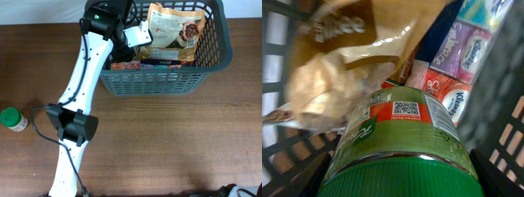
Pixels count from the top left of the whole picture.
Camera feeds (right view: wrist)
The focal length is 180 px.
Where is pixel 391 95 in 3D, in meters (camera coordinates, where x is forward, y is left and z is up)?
(0.093, 0.000, 0.001)

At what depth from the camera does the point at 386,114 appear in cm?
8.0

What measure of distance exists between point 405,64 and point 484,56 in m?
0.08

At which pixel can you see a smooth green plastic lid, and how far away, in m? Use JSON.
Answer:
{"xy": [398, 178], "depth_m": 0.056}

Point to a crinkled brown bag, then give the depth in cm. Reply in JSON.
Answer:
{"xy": [339, 82], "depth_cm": 15.5}

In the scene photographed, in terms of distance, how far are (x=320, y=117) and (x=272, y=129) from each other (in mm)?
72

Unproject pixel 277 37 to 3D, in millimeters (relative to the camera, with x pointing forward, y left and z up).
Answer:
(171, 104, 55)

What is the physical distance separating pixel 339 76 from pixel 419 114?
3.76 inches

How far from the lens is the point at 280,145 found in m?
0.20

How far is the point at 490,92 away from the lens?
0.22 meters

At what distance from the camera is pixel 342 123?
0.600ft

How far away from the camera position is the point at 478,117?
23.1cm

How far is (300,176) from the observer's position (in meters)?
0.07

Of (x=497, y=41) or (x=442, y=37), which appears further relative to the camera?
(x=497, y=41)

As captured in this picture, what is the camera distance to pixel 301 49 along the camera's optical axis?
5.59 inches

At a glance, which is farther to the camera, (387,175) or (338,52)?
(338,52)

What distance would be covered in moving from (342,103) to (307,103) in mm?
27

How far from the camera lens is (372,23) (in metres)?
0.14

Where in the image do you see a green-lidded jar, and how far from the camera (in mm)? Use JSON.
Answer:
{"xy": [398, 131], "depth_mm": 71}

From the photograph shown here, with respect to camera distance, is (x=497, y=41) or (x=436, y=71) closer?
(x=436, y=71)
